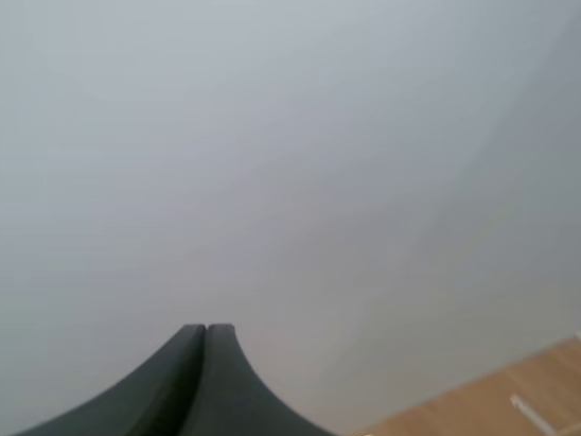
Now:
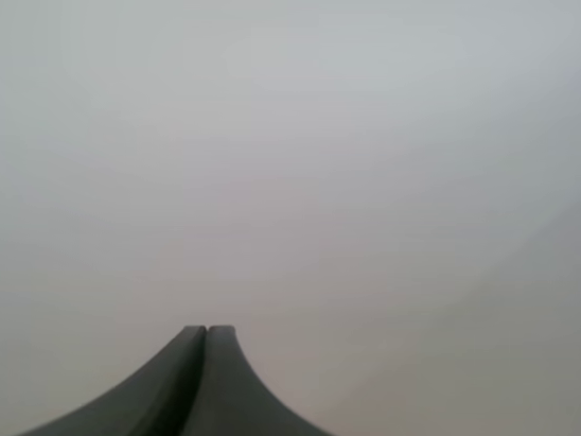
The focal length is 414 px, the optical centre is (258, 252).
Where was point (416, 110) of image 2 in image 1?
[339, 76]
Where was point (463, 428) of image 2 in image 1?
[449, 331]
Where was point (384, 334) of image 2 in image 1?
[365, 285]
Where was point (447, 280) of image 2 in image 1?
[408, 221]
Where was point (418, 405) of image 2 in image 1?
[408, 328]
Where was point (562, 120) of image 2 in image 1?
[480, 37]
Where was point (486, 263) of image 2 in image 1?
[438, 195]
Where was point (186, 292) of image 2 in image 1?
[182, 314]
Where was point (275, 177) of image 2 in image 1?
[225, 188]
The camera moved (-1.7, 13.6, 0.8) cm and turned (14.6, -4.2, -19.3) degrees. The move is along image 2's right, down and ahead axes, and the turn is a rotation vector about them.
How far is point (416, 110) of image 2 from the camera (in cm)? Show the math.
In image 1: (339, 76)
Lens distortion: small
Corrected for the turn = (339, 76) rotated by (-14.6, 4.2, 19.3) degrees = (399, 226)
Parallax in y = 226 - 110 = 116 px
Pixels from centre = 226 - 252 = -26 px
Depth = (focal length * move down - pixels from centre * move ahead) / parallax = (414 * 13.6 - (-26) * 0.8) / 116 = (5630.4 - (-20.8)) / 116 = 5651.2 / 116 = 48.7 cm
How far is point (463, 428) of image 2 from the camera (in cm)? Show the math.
In image 1: (449, 331)
Lens distortion: small
Corrected for the turn = (449, 331) rotated by (-14.6, 4.2, 19.3) degrees = (448, 528)
Parallax in y = 528 - 428 = 100 px
Pixels from centre = 528 - 252 = 276 px
Depth = (focal length * move down - pixels from centre * move ahead) / parallax = (414 * 13.6 - 276 * 0.8) / 100 = (5630.4 - 220.8) / 100 = 5409.6 / 100 = 54.1 cm
